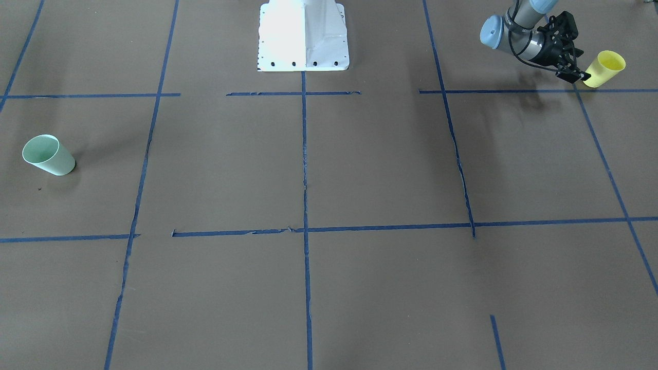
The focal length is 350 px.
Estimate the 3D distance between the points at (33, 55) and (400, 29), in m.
1.08
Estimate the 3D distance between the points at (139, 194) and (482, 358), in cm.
84.9
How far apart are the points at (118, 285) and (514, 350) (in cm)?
85.4
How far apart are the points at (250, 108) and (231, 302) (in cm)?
50.8
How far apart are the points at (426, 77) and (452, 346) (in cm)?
71.9
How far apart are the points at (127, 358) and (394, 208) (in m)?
0.65
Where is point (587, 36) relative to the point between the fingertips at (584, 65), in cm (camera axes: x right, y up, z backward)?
10.5, 13.8, -13.3
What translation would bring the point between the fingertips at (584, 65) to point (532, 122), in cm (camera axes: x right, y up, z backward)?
-14.8, -16.0, 0.7
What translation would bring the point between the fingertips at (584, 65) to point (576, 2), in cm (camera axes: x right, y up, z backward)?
11.9, 28.2, -20.3
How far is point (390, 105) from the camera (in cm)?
99.5
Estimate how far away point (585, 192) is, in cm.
90.3
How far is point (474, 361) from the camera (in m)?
0.73
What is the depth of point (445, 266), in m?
0.81
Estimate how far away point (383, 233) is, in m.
0.84
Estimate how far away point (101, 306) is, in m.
0.75
